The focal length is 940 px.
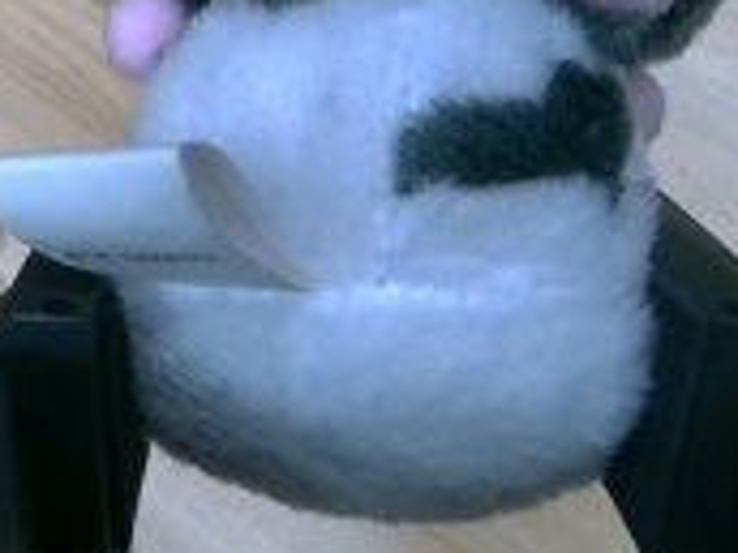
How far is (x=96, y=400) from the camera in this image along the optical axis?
0.074m

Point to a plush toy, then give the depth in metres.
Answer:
(422, 220), 0.066 metres

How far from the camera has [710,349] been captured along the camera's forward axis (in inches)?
2.97

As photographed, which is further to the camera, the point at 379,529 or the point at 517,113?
the point at 379,529

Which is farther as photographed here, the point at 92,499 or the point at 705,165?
the point at 705,165

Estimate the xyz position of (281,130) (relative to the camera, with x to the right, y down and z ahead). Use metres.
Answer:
(-0.006, -0.010, 0.066)

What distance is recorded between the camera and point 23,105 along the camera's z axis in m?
0.264

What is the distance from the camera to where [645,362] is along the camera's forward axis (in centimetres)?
8.1

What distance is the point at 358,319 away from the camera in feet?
0.224

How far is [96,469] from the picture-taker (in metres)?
0.076

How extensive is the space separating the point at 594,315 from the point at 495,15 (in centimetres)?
2.4

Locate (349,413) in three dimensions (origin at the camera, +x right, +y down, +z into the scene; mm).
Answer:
(-2, 10, 70)

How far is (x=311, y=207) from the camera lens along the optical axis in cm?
6.7

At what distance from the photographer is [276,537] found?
9.77 inches

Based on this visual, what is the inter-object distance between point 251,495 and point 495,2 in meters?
0.204

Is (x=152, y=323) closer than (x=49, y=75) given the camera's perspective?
Yes

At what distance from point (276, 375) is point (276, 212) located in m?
0.013

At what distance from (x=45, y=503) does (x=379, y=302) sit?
34mm
